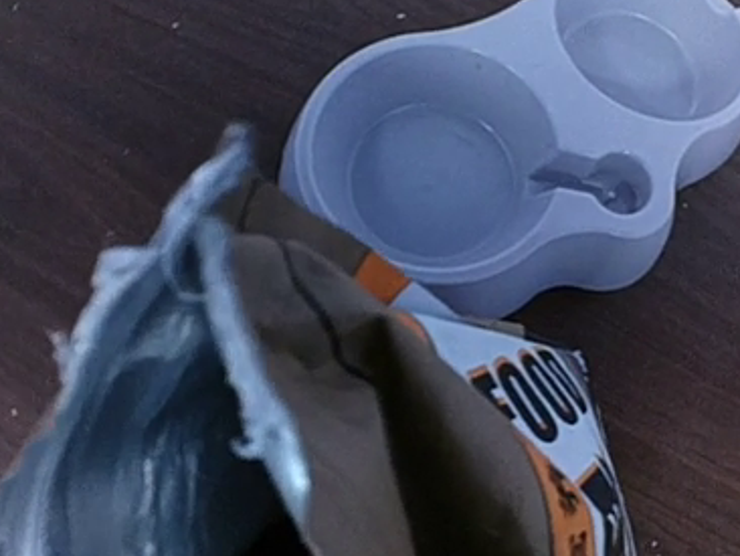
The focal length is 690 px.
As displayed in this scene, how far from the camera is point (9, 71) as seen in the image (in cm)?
40.4

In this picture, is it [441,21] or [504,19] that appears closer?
[504,19]

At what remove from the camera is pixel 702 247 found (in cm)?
36.5

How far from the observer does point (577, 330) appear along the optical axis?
35.3cm

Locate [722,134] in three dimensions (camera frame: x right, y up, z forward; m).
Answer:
(0.194, 0.081, 0.341)

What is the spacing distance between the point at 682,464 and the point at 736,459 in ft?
0.113

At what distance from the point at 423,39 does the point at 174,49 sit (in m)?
0.163

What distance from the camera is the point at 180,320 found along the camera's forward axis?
0.072m

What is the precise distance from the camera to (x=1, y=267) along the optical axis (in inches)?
14.49

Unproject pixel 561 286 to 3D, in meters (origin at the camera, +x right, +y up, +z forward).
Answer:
(0.102, -0.004, 0.359)

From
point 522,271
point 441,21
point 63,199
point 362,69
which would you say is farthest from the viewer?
point 441,21

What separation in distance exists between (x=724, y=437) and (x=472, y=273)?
0.571 ft

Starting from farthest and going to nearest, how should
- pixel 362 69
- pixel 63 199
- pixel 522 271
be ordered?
pixel 63 199 → pixel 362 69 → pixel 522 271

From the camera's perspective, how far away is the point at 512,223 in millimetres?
344

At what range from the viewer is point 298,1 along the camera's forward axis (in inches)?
16.21

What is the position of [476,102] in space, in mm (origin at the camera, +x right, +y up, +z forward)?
(57, 96, 364)

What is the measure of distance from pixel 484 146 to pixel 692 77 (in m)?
0.151

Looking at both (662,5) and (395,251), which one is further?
(662,5)

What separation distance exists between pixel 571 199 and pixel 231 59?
0.221 m

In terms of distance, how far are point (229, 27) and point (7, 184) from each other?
0.169 metres

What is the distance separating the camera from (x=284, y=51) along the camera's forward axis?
401 millimetres

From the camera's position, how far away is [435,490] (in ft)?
0.278

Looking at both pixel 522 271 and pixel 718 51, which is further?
pixel 718 51
